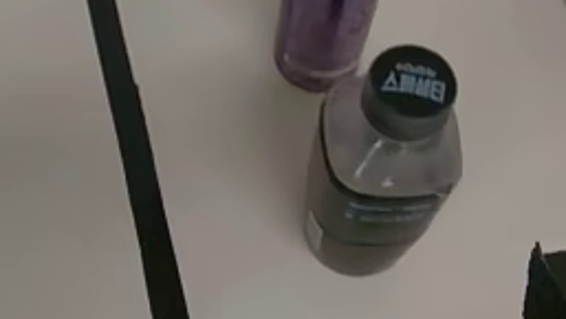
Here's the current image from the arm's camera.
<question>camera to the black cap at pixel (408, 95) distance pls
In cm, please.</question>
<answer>approximately 36.8 cm</answer>
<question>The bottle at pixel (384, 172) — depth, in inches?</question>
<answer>approximately 15.5 in</answer>
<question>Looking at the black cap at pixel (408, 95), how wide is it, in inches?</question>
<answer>approximately 1.5 in</answer>
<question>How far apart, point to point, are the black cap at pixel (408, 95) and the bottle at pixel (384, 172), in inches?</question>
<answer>approximately 1.6 in</answer>
